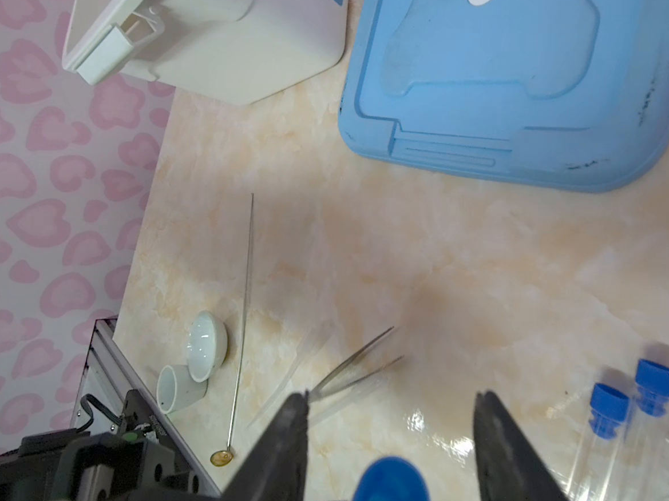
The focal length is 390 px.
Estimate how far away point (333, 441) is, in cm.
29.6
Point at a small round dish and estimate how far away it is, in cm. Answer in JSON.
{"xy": [206, 349], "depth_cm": 40.5}
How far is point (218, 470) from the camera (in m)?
0.38
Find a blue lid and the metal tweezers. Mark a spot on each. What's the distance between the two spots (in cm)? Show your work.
Blue lid: at (656, 380), depth ≈ 17.2 cm
Metal tweezers: at (324, 389), depth ≈ 31.1 cm
Offset in the image plane ≈ 18.5 cm
Depth offset = 31.1 − 17.2 = 13.9 cm
Distance = √(offset in the image plane² + depth offset²) = √(18.5² + 13.9²) = 23.1 cm
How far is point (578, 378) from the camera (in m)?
0.20
